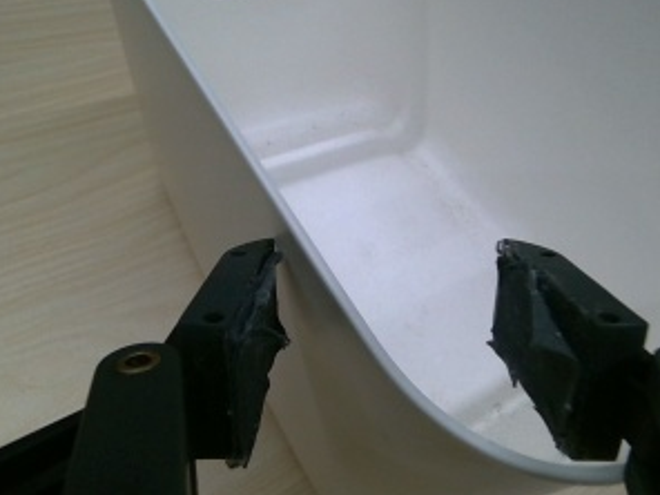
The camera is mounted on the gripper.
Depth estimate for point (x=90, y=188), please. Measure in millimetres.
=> roughly 281 mm
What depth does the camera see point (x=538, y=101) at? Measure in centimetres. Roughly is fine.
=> roughly 26 cm
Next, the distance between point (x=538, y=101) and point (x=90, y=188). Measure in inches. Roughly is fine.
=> roughly 10 in
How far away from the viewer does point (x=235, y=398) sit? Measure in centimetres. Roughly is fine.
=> roughly 7 cm
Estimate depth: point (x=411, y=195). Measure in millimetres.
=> roughly 295 mm
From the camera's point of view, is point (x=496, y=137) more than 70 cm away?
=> no
